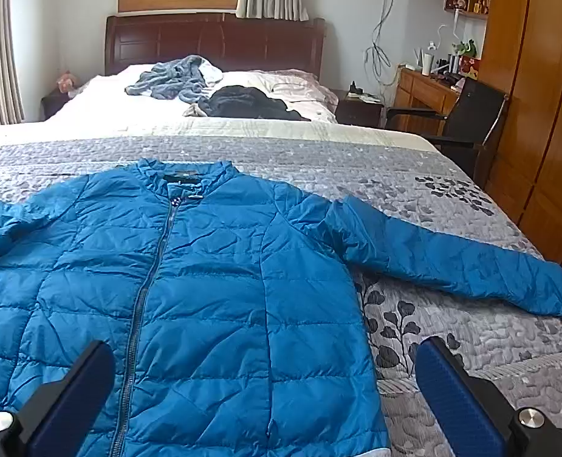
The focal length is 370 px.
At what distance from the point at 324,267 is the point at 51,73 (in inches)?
125.73

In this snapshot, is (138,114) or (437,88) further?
(437,88)

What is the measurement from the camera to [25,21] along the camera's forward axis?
6.344 feet

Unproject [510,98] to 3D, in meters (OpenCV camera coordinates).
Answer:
(1.242, -0.700, 1.651)

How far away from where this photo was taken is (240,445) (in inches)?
10.26

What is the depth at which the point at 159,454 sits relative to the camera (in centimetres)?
24.1

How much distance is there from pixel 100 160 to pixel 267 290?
0.515 m

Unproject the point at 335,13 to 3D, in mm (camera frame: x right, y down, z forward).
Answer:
(479, -1819, 2767)

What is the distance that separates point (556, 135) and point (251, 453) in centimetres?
179.5

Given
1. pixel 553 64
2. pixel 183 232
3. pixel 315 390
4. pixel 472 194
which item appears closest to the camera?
pixel 315 390

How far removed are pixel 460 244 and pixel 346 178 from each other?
0.869 ft

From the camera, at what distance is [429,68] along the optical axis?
8.882ft

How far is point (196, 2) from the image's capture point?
2.620 meters

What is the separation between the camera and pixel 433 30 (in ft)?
9.446

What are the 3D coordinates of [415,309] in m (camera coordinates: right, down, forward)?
(0.170, 0.101, 0.441)

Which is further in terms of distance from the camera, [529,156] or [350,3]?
[350,3]

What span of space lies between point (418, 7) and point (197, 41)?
197.1cm

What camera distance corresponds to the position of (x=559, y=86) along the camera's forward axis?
126.9cm

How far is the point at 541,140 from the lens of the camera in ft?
4.735

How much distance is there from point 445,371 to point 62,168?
0.772 m

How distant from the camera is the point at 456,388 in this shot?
0.091 m

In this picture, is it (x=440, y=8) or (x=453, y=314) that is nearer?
(x=453, y=314)

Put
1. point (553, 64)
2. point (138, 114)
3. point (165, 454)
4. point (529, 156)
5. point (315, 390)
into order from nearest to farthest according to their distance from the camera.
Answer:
point (165, 454), point (315, 390), point (553, 64), point (529, 156), point (138, 114)
